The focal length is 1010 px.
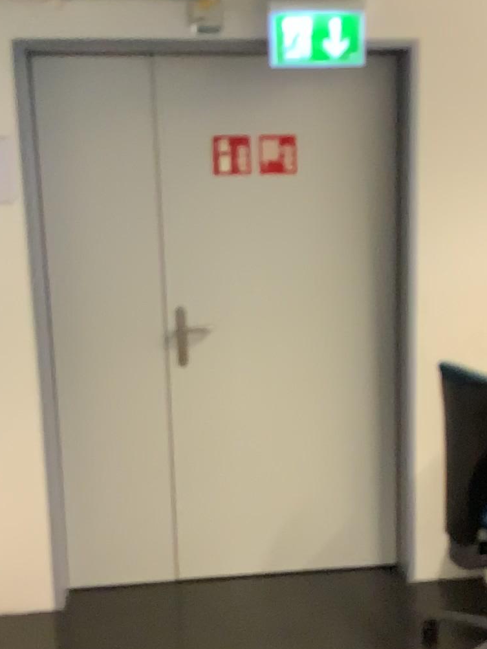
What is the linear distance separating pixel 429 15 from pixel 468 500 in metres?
1.71

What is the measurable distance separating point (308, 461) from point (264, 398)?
12.4 inches

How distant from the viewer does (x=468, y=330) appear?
3.77m

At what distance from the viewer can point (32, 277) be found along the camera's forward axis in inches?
143

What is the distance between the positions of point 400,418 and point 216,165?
1.21 meters

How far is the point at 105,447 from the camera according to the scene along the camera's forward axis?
390cm

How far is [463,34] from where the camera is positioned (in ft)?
11.8

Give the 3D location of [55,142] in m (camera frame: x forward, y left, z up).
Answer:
(3.74, 0.67, 0.65)

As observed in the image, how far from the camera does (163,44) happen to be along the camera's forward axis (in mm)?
3682

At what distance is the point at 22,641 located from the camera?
11.4 ft

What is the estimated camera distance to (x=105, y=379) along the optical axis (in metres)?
3.87

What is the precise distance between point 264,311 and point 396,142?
81 cm

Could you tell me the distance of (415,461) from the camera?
3929mm

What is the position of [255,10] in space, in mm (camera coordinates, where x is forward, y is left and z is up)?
(3431, -41, 1041)

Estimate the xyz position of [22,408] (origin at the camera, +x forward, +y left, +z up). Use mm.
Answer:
(3692, 792, -304)

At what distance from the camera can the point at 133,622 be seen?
3618 millimetres
